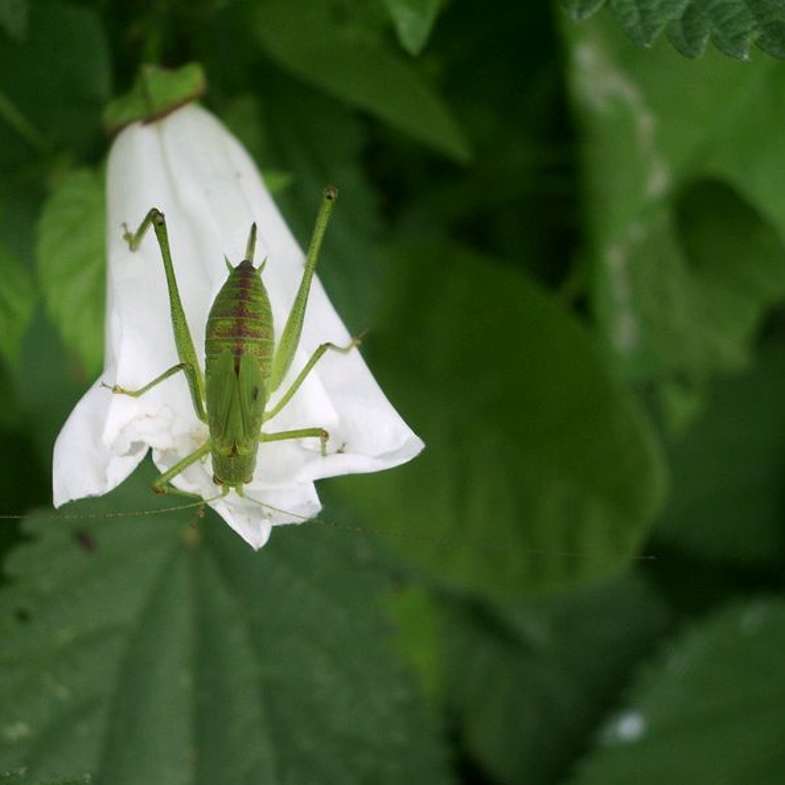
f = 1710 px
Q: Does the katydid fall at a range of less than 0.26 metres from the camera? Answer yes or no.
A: yes
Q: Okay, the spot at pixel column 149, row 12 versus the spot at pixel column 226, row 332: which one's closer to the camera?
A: spot at pixel column 226, row 332
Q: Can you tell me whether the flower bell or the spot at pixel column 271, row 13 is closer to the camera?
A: flower bell
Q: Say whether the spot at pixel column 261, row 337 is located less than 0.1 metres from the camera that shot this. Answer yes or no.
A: no
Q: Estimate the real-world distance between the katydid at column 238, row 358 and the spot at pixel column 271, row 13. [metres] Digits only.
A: 0.05
